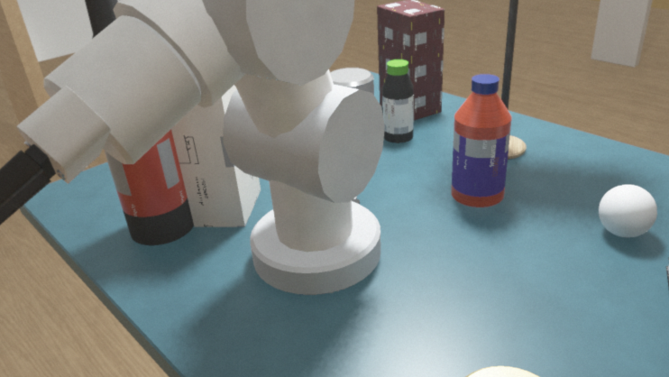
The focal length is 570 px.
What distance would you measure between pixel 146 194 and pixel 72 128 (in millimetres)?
370

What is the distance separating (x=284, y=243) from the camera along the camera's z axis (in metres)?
0.587

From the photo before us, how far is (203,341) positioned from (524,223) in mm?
376

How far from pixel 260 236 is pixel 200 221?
118 millimetres

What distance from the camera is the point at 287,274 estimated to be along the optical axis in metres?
0.559

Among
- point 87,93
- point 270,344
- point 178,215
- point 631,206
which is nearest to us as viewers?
point 87,93

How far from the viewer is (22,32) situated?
93.08 inches

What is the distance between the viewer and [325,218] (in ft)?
1.829

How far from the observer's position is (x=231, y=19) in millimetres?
324

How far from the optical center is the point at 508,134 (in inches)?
25.61

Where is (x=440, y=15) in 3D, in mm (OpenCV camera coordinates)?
(160, -260, 857)

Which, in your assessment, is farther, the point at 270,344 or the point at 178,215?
the point at 178,215

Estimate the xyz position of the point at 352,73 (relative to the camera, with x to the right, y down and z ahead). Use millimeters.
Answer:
(25, -155, 768)

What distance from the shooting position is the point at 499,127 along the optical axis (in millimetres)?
636

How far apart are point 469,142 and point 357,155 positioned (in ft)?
0.588

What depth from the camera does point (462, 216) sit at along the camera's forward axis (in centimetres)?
67.1
